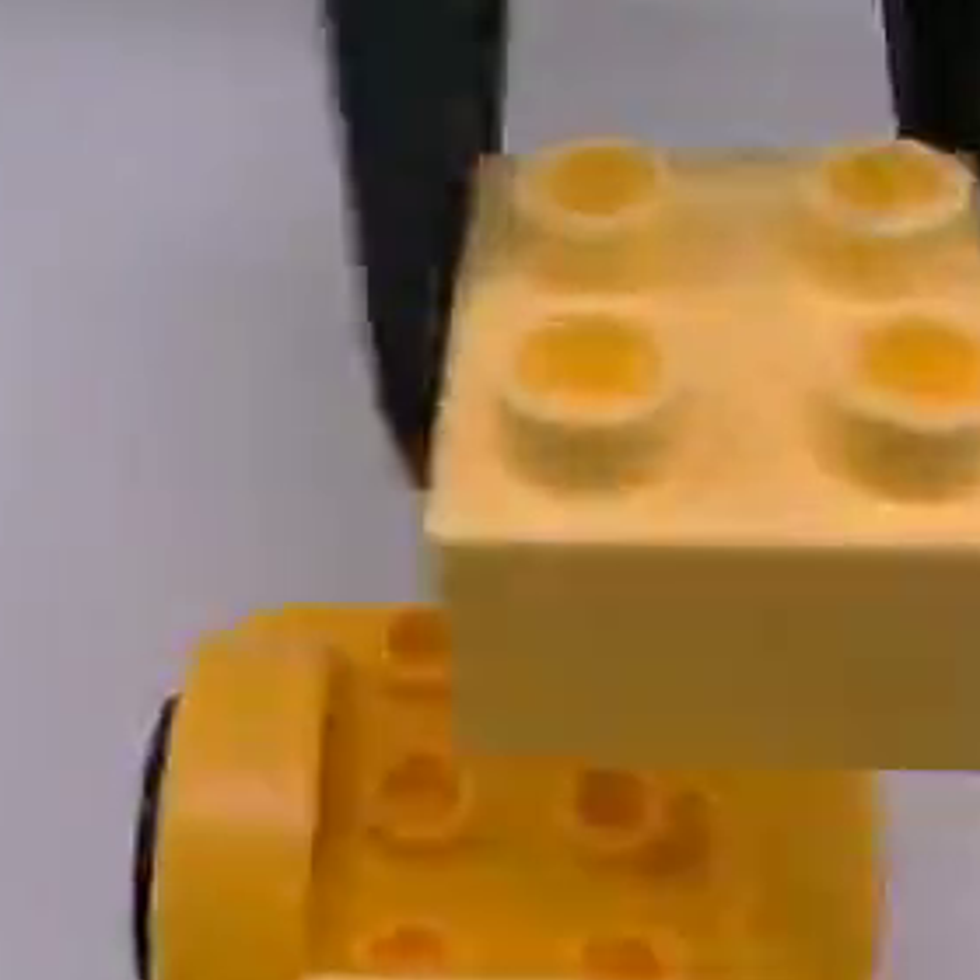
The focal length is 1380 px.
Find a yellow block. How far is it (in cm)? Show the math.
Location: (334, 838)
Edge pixels: (161, 807), (878, 830)
Size in the image = sqrt((878 - 161)**2 + (830 - 807)**2) = 717 px
Physical size ~ 5.7 cm
Distance = focal length * physical size / size in the image = 1380 * 5.7 / 717 = 11.0 cm
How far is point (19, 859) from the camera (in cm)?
13.4
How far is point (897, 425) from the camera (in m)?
0.07
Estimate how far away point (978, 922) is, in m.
0.14
